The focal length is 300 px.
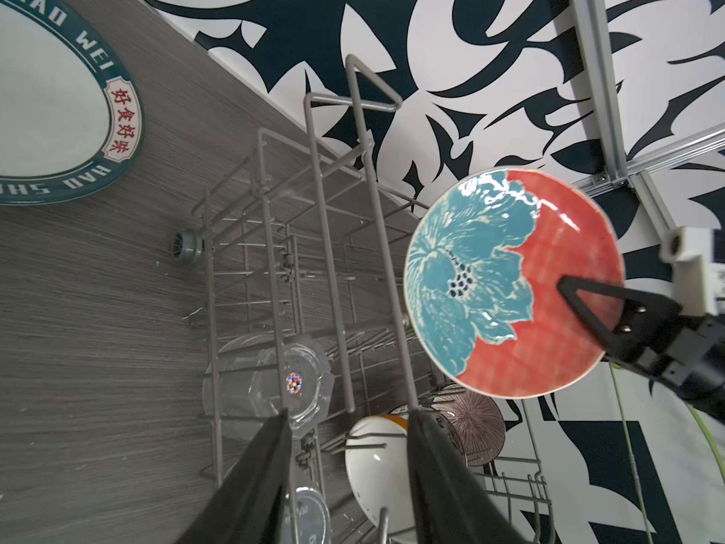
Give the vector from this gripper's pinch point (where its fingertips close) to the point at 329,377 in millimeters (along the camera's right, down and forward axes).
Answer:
(-21, 29, 141)

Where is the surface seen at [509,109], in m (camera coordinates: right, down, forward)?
(0.275, -0.286, 0.583)

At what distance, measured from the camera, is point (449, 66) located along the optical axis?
1.627 ft

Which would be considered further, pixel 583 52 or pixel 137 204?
pixel 583 52

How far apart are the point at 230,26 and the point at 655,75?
696 mm

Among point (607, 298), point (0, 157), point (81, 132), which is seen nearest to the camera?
point (0, 157)

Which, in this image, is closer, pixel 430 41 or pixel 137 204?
pixel 137 204

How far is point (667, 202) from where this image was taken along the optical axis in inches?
27.03

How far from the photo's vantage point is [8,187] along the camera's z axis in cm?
20.2

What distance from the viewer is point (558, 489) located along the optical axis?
675mm

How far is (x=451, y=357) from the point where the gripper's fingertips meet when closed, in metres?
0.24

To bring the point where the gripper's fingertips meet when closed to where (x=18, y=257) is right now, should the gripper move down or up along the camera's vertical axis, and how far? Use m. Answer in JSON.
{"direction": "up", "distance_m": 0.058}

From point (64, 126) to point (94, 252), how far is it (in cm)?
10.7

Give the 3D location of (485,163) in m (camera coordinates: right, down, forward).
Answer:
(0.277, -0.231, 0.702)

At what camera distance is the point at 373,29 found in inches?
16.91

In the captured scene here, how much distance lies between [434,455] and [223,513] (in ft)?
0.15

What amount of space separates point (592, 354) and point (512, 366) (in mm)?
75

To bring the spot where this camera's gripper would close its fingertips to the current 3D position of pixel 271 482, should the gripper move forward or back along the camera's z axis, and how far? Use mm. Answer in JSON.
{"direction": "back", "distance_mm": 19}

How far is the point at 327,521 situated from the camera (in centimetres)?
21.9

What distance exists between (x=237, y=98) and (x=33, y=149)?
0.829ft

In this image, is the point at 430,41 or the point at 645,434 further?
the point at 645,434

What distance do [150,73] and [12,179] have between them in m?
0.19

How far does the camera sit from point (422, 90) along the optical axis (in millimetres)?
526

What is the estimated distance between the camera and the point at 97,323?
0.24 meters

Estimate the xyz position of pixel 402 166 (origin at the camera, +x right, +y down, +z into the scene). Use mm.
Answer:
(87, -223, 681)

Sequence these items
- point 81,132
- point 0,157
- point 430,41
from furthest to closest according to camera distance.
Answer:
point 430,41 > point 81,132 > point 0,157

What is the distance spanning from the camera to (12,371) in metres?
0.20
